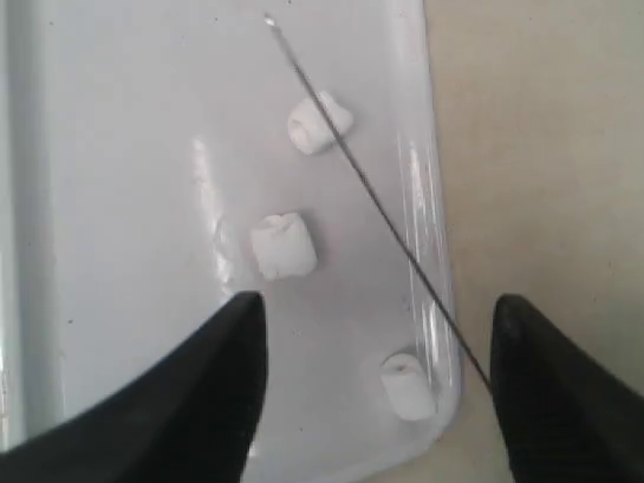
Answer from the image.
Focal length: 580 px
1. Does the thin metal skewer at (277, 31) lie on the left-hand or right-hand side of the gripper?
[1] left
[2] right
[1]
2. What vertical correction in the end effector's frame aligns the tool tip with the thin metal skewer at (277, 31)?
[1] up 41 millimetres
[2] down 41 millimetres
[1]
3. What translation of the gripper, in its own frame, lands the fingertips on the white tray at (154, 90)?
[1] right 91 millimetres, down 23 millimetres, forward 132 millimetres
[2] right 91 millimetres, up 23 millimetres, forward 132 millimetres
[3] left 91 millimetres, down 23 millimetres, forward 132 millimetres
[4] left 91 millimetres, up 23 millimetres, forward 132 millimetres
[4]
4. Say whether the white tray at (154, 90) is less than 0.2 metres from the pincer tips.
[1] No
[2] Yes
[2]
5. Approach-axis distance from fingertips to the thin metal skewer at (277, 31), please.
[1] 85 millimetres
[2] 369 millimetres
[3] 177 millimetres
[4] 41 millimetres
[3]
